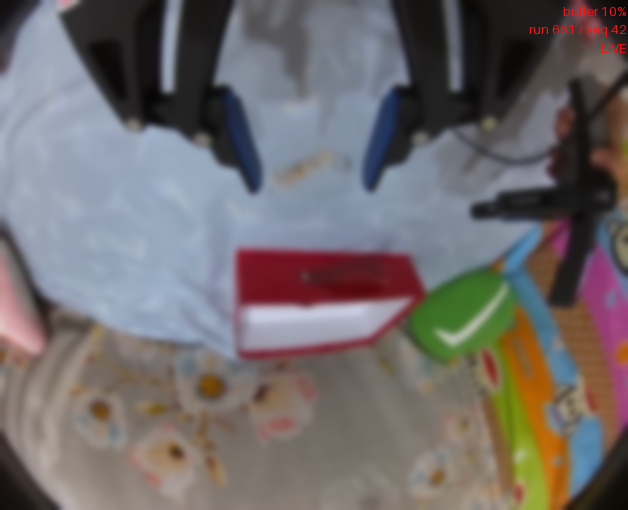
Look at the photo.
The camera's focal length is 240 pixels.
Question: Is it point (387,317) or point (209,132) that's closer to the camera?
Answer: Point (387,317) and point (209,132) differ in depth, and the closer of them is point (209,132).

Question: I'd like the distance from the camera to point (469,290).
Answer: From the look of it, point (469,290) is 587mm from the camera.

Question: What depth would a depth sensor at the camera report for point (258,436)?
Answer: The camera sees point (258,436) at a depth of 409mm.

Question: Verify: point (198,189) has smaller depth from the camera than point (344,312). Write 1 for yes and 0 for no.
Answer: 1

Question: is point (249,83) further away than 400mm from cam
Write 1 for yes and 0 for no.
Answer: 0

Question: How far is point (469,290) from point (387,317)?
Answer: distance from point (469,290) to point (387,317) is roughly 295mm

